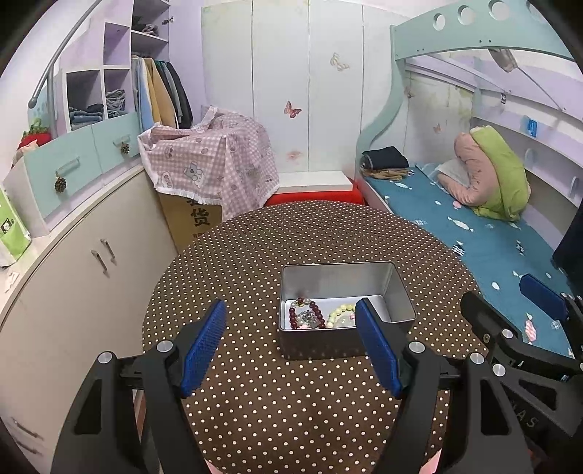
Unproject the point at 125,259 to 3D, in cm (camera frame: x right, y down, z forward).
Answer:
(-71.0, 5.9, 76.9)

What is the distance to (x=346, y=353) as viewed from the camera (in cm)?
23.1

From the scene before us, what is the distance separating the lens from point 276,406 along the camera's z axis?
0.196 metres

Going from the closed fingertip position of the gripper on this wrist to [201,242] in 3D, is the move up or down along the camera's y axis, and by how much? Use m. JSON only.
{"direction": "up", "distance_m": 0.040}

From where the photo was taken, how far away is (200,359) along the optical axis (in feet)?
0.245

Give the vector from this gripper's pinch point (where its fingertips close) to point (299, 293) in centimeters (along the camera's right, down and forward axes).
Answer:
(1.0, 3.2, 17.5)

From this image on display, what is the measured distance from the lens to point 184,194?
977mm

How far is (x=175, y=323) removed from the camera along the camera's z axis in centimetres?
28.4

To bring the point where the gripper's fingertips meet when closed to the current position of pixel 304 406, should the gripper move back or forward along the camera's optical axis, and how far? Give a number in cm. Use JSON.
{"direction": "forward", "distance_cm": 6.5}

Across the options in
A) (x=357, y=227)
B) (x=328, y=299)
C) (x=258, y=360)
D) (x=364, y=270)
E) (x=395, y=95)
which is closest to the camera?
(x=258, y=360)

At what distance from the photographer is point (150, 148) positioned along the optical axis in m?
0.882

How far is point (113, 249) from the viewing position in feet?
2.269

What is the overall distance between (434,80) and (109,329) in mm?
2579

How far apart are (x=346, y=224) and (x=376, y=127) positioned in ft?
4.723

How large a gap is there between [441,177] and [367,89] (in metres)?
0.857

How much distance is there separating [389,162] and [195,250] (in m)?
1.465

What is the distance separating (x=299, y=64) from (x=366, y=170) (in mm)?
932

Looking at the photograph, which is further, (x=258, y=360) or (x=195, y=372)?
(x=258, y=360)

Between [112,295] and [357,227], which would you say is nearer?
[357,227]

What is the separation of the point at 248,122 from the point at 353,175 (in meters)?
0.957

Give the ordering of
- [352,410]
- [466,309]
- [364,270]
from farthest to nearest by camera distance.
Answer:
[364,270] > [352,410] > [466,309]

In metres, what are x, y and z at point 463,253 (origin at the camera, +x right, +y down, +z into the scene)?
(0.770, 0.037, 0.804)

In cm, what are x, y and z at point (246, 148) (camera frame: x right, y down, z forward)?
(-24.2, -50.5, 108.3)

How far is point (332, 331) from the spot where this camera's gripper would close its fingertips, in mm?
91

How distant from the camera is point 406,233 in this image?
44.1cm

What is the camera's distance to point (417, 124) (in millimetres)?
1464
